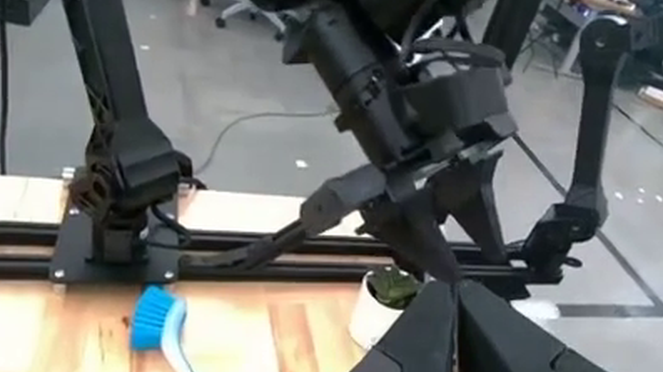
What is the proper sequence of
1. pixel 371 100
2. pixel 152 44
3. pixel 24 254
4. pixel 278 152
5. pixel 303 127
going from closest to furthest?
pixel 371 100 → pixel 24 254 → pixel 278 152 → pixel 303 127 → pixel 152 44

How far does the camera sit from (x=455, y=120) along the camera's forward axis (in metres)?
0.331

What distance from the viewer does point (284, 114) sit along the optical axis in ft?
9.886

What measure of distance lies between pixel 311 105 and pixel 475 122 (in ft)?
9.415

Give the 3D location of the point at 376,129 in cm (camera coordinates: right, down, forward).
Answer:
(3.0, -3.7, 35.3)

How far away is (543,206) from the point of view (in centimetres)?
283.4

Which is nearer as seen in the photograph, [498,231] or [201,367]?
[498,231]

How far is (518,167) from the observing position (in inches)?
123.92

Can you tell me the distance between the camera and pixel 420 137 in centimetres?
35.1

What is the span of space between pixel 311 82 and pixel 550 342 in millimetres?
3439

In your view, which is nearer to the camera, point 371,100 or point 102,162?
point 371,100

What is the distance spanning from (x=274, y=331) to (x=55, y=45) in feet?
9.285

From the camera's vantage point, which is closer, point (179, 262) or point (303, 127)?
point (179, 262)

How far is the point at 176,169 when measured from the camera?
60.5 cm

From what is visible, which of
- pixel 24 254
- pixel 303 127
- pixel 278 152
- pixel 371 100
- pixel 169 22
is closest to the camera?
pixel 371 100

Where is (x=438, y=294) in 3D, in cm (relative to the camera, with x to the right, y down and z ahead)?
(2.0, 2.0, 9.6)

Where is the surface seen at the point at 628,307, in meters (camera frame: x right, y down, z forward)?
(1.349, 0.552, 2.267)

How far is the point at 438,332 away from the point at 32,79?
9.671 ft

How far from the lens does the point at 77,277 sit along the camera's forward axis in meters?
0.605

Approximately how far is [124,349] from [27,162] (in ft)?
6.097

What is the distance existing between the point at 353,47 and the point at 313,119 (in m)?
2.680

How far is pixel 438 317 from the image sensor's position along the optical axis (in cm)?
8.4

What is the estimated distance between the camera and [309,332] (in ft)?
2.096
